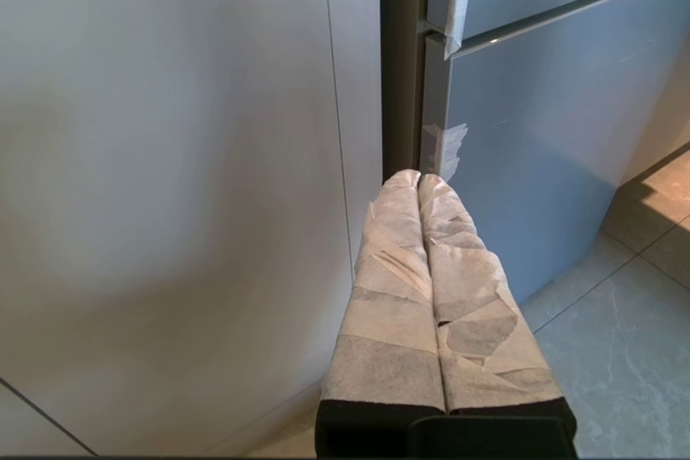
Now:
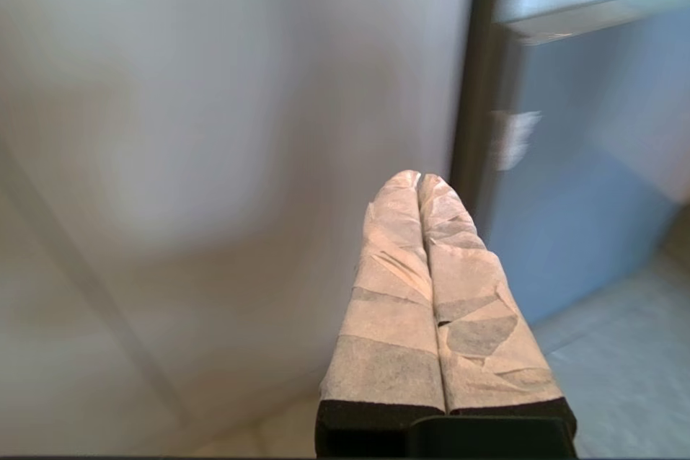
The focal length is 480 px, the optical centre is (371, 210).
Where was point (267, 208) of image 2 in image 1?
[194, 253]
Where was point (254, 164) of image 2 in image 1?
[172, 210]
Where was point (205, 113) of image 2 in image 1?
[103, 163]
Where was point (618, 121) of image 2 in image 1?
[550, 120]
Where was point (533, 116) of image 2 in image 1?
[462, 129]
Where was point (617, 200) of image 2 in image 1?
[558, 195]
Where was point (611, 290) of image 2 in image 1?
[561, 280]
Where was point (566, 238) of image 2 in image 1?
[513, 239]
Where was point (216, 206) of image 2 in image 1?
[134, 260]
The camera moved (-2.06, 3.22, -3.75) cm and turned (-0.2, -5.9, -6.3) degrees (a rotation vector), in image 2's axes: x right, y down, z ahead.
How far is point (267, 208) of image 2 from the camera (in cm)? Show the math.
Same point in image 1: (194, 253)
Lens distortion: small
Without the rotation = (194, 253) rotated by (0.2, 5.9, 6.3) degrees = (245, 234)
Disparity in y = 234 - 208 = 26 px
Pixels from centre = 234 - 210 = 24 px
Depth = (focal length * move down - pixels from centre * move ahead) / disparity = (480 * 3.22 - 24 * (-3.75)) / 26 = (1545.6 - (-90)) / 26 = 1635.6 / 26 = 62.9 cm
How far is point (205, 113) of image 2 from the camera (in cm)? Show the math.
Same point in image 1: (103, 163)
Lens distortion: small
Without the rotation = (103, 163) rotated by (0.2, 5.9, 6.3) degrees = (171, 139)
Disparity in x = 171 - 205 = -34 px
Pixels from centre = 171 - 371 = -200 px
Depth = (focal length * move right - pixels from centre * move ahead) / disparity = (480 * (-2.06) - (-200) * (-3.75)) / (-34) = (-988.8 - 750) / (-34) = -1738.8 / (-34) = 51.1 cm
